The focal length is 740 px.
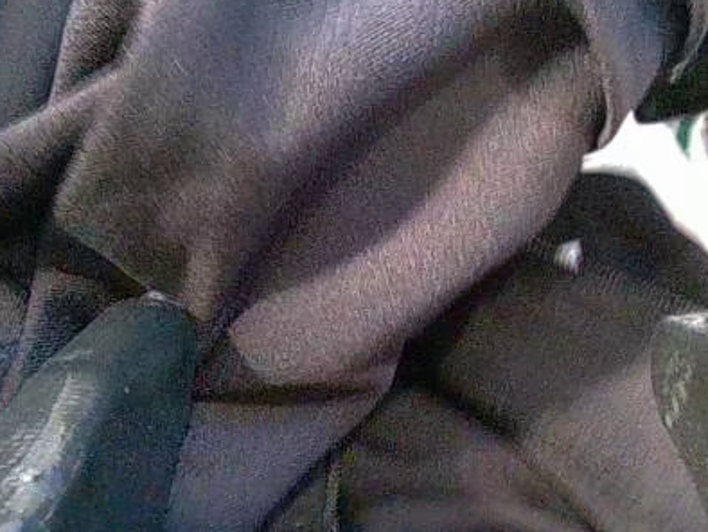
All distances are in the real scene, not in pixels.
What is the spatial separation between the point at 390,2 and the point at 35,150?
0.051m

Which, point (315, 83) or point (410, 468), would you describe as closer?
point (315, 83)

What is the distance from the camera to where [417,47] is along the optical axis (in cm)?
9.5

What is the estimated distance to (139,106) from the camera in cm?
8.9

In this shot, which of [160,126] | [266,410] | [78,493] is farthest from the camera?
[266,410]

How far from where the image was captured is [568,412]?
13.4cm

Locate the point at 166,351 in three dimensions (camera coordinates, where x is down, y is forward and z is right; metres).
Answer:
(0.010, 0.088, -0.023)

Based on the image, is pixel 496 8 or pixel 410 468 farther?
pixel 410 468

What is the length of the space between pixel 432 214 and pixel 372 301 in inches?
0.62

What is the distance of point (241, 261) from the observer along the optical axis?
10.3 centimetres

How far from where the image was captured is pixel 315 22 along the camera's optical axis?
9.4cm

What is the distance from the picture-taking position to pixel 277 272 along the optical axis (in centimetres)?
11.0

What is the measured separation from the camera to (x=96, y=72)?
0.099 m

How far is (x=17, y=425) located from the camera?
2.66 inches

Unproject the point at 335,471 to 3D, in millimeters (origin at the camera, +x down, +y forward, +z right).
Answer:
(36, 127, -3)

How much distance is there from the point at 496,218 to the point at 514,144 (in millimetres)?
11

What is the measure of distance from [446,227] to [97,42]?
55 mm

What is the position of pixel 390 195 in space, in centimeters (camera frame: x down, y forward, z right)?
(-1.1, 10.9, 0.6)

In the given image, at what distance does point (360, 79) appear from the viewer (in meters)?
0.094

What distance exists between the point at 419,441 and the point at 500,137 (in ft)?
0.205

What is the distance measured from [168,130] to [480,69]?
44mm

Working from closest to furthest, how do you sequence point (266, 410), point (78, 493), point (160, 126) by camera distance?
point (78, 493) < point (160, 126) < point (266, 410)

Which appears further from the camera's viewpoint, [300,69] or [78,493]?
[300,69]
